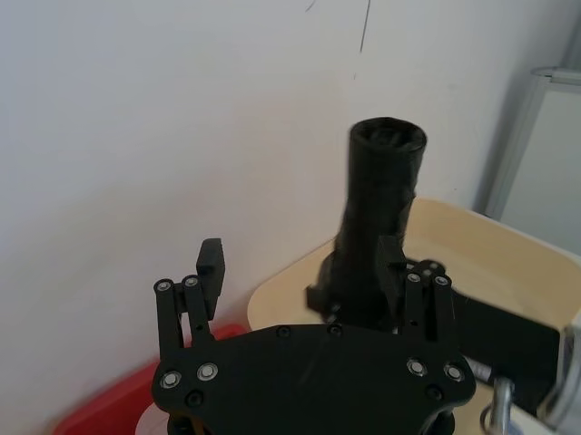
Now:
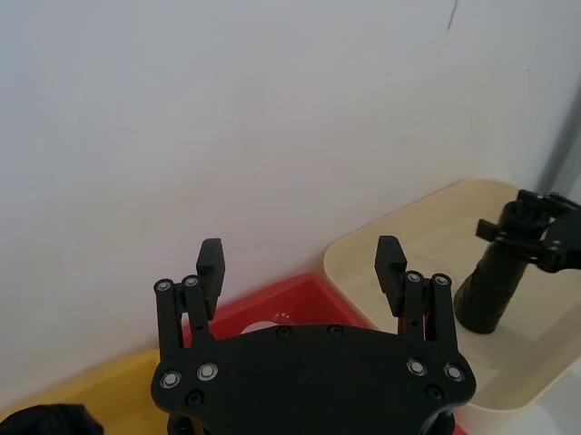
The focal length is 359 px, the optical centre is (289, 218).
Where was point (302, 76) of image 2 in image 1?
[188, 111]
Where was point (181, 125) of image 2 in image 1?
[25, 181]
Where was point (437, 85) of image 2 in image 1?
[356, 109]
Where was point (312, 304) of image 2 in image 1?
hidden
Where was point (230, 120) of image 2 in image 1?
[97, 168]
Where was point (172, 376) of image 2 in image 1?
on the gripper
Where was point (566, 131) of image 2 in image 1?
[497, 143]
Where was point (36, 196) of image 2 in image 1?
out of view
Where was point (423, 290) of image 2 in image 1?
on the gripper
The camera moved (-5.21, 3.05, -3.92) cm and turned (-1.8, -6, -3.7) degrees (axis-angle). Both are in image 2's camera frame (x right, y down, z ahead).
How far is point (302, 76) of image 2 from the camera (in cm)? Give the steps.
In image 1: (188, 111)
Lens distortion: small
Corrected for the turn = (188, 111) rotated by (1.8, 6, 3.7) degrees = (234, 96)
Disparity in x = 234 - 302 = -68 px
Pixels from centre = 234 - 289 = -55 px
Depth = (focal length · move right - pixels from centre · move ahead) / disparity = (359 · (-5.21) - (-55) · (-3.92)) / (-68) = (-1870.39 - 215.6) / (-68) = -2085.99 / (-68) = 30.7 cm
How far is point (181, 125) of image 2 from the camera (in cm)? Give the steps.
In image 1: (25, 181)
Lens distortion: small
Corrected for the turn = (25, 181) rotated by (1.8, 6, 3.7) degrees = (81, 158)
Disparity in x = 81 - 181 = -100 px
Pixels from centre = 81 - 289 = -208 px
Depth = (focal length · move right - pixels from centre · move ahead) / disparity = (359 · (-5.21) - (-208) · (-3.92)) / (-100) = (-1870.39 - 815.36) / (-100) = -2685.75 / (-100) = 26.9 cm
